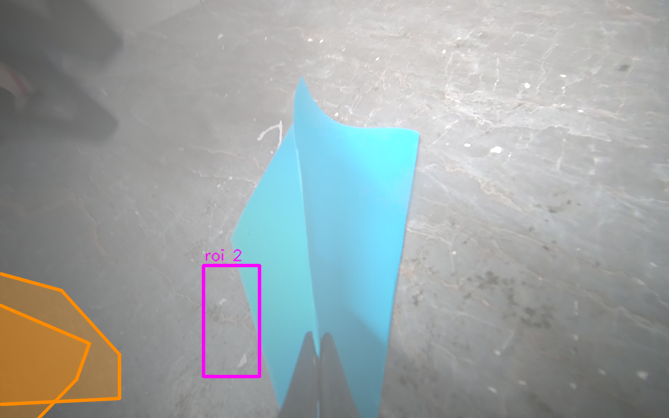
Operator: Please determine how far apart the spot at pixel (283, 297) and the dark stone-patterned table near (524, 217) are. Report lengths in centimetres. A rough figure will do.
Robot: 13
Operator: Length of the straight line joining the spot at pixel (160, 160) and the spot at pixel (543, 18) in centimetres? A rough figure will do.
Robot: 36
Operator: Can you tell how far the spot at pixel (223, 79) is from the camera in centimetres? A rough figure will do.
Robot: 24
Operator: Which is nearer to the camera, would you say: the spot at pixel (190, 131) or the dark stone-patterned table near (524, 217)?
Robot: dark stone-patterned table near (524, 217)
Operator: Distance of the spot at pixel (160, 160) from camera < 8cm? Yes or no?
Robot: no
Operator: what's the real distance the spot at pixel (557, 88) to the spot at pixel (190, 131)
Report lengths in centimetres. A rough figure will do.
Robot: 29
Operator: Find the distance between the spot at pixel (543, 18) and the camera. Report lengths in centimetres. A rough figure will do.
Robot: 21
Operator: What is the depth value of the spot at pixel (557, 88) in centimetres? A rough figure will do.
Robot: 17
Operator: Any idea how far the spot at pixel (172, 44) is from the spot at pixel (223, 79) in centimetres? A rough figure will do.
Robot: 14
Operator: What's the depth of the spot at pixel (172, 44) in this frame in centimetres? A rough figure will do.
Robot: 31
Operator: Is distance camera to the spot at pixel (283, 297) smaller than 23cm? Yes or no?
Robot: yes
